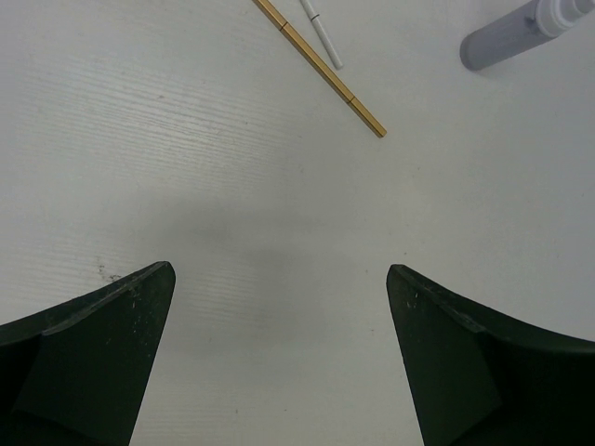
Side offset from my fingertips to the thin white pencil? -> 2 centimetres to the right
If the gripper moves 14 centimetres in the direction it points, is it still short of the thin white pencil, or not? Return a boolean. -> true
